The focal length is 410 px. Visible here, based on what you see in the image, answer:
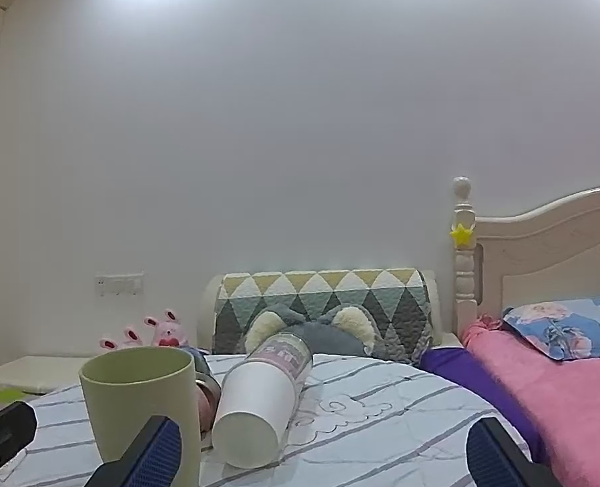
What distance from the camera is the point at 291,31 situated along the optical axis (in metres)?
1.41

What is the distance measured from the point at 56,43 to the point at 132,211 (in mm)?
1039

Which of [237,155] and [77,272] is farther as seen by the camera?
[77,272]

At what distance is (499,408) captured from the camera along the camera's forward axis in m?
0.66

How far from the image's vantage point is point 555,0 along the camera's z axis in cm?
126.2

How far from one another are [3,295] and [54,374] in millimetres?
665

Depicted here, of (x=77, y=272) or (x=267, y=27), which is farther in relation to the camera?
(x=77, y=272)

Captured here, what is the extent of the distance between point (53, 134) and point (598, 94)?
2.28 metres

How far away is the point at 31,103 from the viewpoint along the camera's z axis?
5.296 feet

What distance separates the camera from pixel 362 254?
1386 mm

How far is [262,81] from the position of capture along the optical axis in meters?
1.43

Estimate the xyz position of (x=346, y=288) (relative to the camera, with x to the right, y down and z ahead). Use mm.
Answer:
(143, 138, 1257)

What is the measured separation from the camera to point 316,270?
1411 millimetres

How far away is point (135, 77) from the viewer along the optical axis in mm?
1513

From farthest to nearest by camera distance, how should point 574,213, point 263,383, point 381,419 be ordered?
point 574,213 → point 381,419 → point 263,383

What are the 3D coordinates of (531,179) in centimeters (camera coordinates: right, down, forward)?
(81.0, -25.8, 129.2)

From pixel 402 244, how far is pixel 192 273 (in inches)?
29.73

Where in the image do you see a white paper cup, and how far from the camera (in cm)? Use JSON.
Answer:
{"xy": [259, 410], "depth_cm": 28.9}
